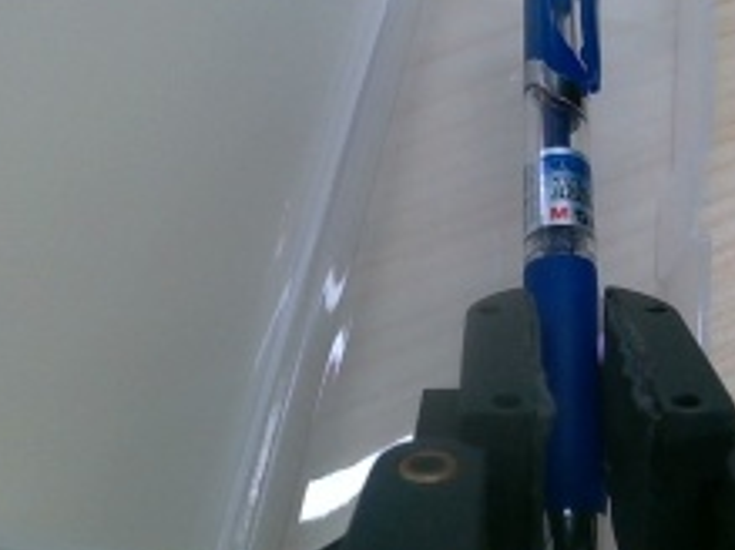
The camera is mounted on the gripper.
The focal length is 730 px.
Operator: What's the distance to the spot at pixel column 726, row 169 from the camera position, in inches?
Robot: 6.3 in
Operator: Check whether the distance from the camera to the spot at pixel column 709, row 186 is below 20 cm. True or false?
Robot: true
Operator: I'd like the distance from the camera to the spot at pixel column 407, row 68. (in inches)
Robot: 7.0 in
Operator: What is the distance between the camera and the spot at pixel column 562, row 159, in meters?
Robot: 0.114 m
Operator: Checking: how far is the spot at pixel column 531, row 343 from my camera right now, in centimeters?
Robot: 8.7 cm
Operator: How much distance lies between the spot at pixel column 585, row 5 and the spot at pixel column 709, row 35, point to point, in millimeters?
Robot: 71 mm
